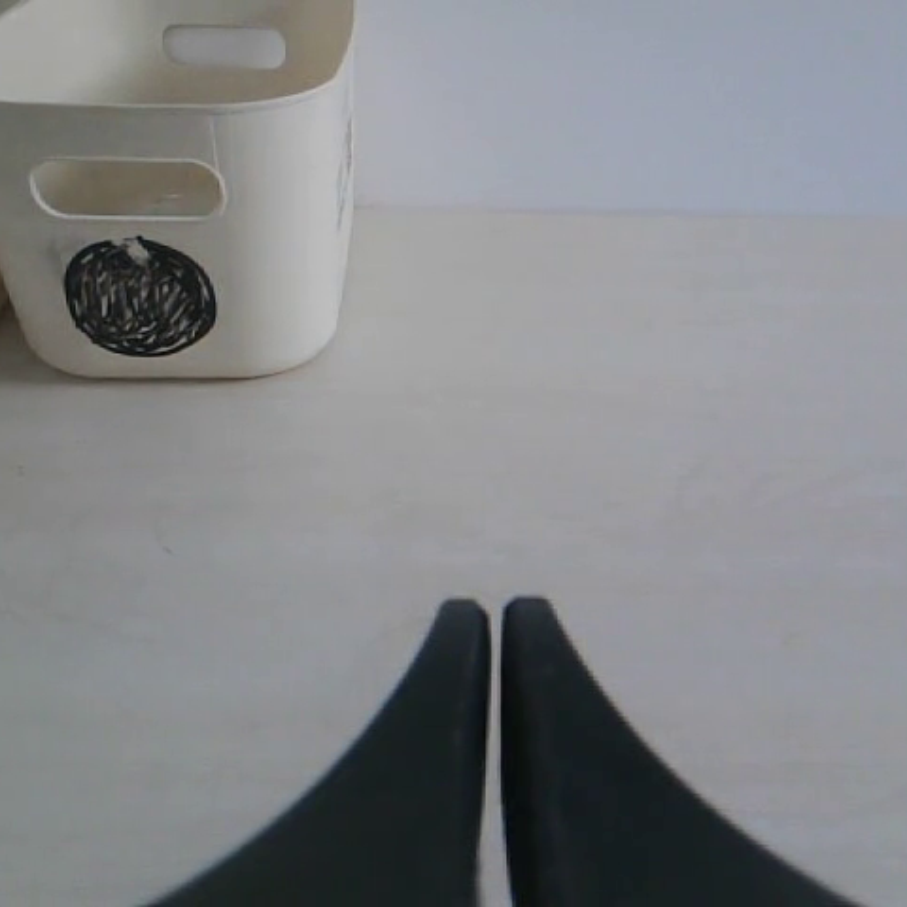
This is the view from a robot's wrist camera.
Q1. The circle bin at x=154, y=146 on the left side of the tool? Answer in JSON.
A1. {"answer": true}

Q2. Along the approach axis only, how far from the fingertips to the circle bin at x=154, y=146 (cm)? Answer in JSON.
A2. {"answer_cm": 30.7}

